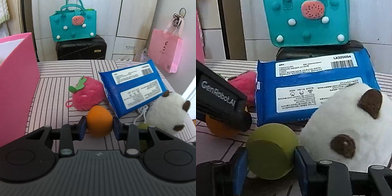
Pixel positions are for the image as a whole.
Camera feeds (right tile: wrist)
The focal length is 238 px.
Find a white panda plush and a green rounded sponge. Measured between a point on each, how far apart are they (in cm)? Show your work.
White panda plush: pixel (352, 130), depth ≈ 14.6 cm
Green rounded sponge: pixel (271, 151), depth ≈ 14.3 cm
Difference in the image plane ≈ 5.3 cm
Depth difference = 14.6 - 14.3 = 0.3 cm
Total distance = √(difference in the image plane² + depth difference²) = √(5.3² + 0.3²) = 5.3 cm
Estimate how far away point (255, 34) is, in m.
1.076
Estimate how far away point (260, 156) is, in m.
0.146
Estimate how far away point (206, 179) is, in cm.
8.5
